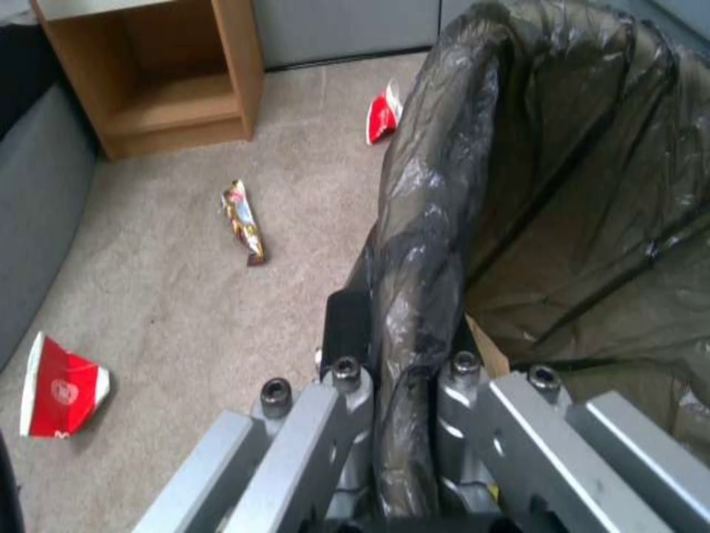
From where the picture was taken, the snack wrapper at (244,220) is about 765 mm away.
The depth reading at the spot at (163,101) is 1005 mm.
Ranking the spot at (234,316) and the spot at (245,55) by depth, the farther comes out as the spot at (245,55).
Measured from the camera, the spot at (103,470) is 541 mm away.
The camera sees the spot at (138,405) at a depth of 592 mm.
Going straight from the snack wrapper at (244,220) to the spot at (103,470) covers 404 mm.
